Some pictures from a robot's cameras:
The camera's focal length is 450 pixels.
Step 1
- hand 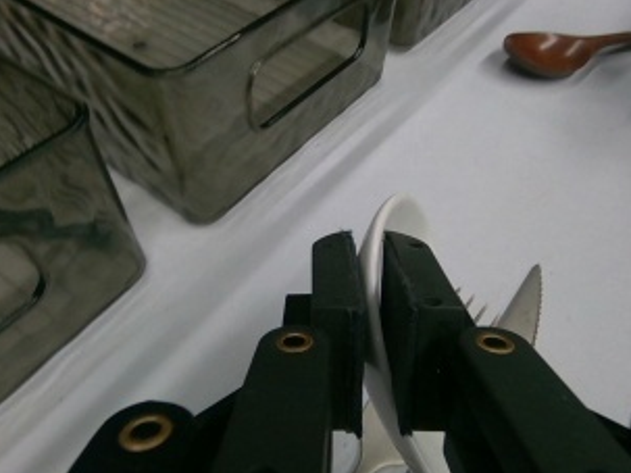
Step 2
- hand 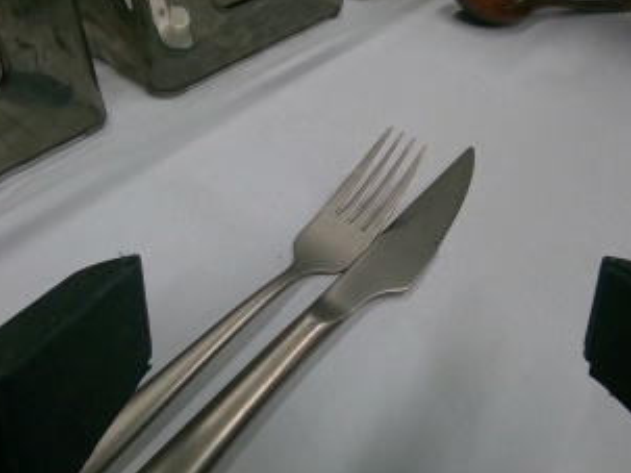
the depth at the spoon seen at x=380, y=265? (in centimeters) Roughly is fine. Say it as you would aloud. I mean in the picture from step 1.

Ten centimetres

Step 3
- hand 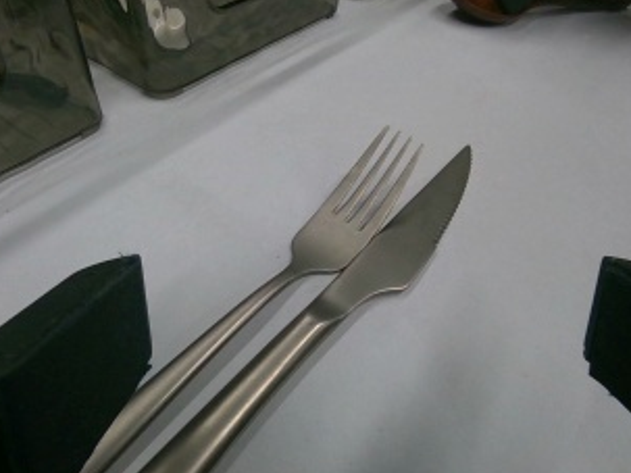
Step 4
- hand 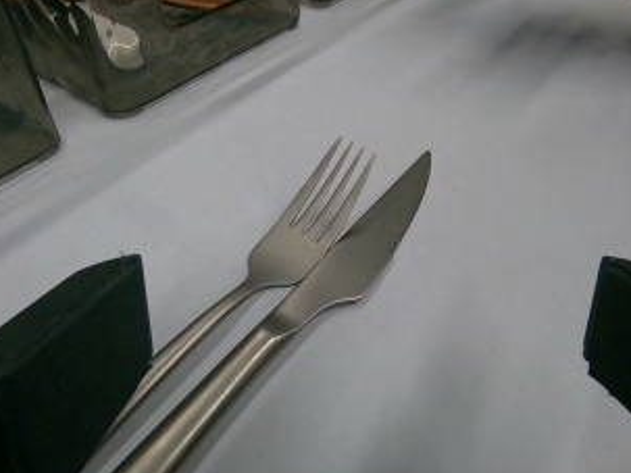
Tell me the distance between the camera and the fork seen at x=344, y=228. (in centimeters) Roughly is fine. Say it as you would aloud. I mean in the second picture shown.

Seventeen centimetres

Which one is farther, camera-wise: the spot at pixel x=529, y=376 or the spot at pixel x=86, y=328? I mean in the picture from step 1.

The spot at pixel x=86, y=328

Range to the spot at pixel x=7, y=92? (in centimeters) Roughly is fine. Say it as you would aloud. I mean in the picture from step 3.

Fifteen centimetres

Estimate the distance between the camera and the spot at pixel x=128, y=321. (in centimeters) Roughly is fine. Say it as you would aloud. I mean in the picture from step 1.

Seventeen centimetres

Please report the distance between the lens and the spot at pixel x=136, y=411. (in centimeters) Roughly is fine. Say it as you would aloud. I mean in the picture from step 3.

Twelve centimetres

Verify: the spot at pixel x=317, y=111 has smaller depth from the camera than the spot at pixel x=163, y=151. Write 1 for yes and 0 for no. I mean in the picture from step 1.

0

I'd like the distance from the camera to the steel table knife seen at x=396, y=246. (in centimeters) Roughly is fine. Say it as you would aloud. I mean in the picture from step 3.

Seventeen centimetres

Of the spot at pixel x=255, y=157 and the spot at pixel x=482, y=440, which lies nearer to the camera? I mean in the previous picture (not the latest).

The spot at pixel x=482, y=440

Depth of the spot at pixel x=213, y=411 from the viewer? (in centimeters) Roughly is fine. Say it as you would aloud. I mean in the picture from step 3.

Twelve centimetres

